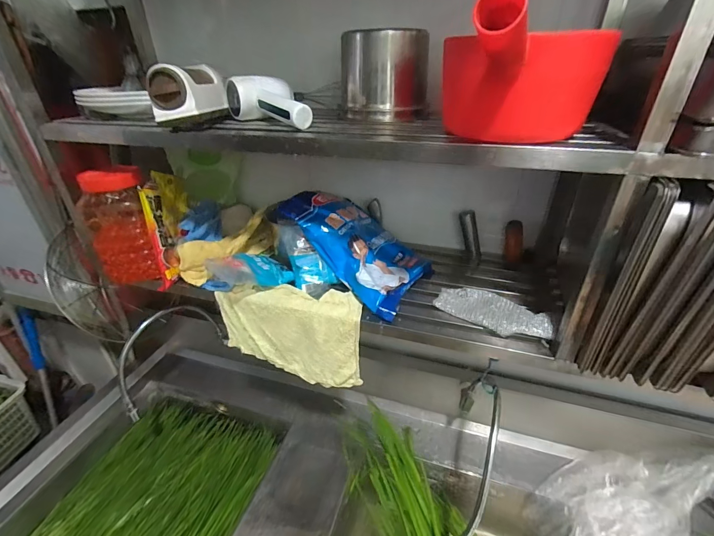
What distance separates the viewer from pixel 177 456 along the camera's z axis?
0.962m

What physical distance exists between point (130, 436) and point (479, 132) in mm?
1178

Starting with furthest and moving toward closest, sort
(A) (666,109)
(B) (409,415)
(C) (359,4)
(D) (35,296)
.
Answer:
(D) (35,296)
(B) (409,415)
(C) (359,4)
(A) (666,109)

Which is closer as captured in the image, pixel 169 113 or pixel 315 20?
pixel 169 113

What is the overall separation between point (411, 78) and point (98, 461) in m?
1.195

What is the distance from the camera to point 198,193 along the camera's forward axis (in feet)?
2.811

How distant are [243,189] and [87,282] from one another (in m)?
0.447

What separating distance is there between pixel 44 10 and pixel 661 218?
1128 millimetres

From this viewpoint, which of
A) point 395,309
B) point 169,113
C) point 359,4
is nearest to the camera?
point 169,113

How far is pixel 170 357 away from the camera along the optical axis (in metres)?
1.173

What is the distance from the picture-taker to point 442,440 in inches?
35.69

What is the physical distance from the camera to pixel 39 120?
0.637 m

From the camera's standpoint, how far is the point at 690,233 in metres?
0.348

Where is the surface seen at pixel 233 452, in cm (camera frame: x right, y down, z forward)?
(-34.9, 52.1, 97.2)

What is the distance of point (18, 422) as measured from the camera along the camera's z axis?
1167 millimetres

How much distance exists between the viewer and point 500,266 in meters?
0.722

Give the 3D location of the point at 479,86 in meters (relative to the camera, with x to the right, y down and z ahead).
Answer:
(0.129, -0.191, 0.363)

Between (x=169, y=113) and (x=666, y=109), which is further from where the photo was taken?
(x=169, y=113)

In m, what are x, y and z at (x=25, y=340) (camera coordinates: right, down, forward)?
(-1.212, 0.264, 1.259)

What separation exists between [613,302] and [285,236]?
0.534 metres

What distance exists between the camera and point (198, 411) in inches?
42.21

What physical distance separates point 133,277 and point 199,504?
1.951 ft

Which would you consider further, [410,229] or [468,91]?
[410,229]
